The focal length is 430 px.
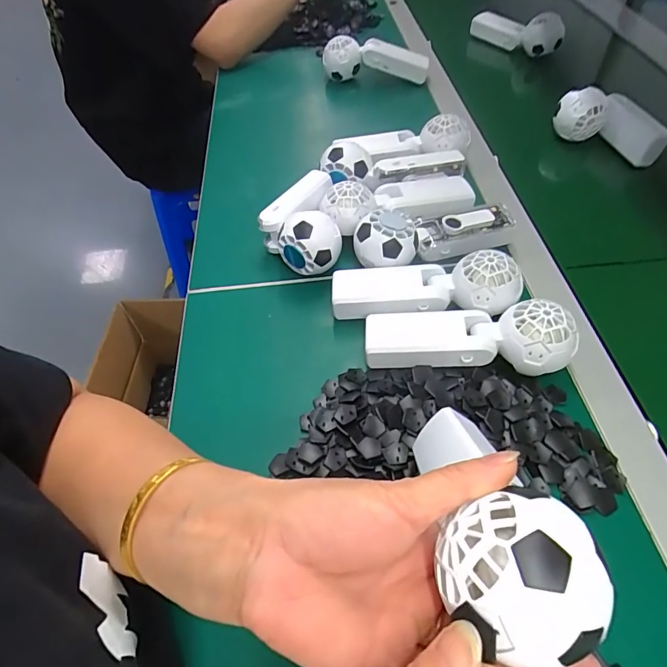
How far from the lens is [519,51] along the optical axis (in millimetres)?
805

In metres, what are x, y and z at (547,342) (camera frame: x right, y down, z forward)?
(0.168, 0.007, 0.341)

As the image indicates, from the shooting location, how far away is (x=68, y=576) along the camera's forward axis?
0.179 metres

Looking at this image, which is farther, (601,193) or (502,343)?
(601,193)

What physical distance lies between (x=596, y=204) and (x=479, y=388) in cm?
41.9

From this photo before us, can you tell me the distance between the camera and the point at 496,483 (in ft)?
0.580

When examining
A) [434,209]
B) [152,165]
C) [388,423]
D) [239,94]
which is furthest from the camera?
[152,165]

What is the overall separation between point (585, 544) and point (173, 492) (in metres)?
0.171

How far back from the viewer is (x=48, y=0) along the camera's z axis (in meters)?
0.769

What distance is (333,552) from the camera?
16.6cm

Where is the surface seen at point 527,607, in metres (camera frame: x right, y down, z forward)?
(0.066, 0.093, 0.147)

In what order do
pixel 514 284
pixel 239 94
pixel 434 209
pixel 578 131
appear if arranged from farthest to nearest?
pixel 239 94
pixel 578 131
pixel 434 209
pixel 514 284

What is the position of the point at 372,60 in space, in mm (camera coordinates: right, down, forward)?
(62, -435, 690)

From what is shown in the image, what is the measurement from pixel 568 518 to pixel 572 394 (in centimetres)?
22.7

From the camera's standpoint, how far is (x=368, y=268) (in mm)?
424

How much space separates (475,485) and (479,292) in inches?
9.42

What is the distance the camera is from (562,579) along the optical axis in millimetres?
147

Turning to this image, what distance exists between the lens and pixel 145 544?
0.191m

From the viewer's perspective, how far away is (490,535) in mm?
160

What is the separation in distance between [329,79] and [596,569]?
0.800 meters

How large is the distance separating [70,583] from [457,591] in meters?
0.155

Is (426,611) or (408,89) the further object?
(408,89)

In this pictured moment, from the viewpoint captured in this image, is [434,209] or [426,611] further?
[434,209]
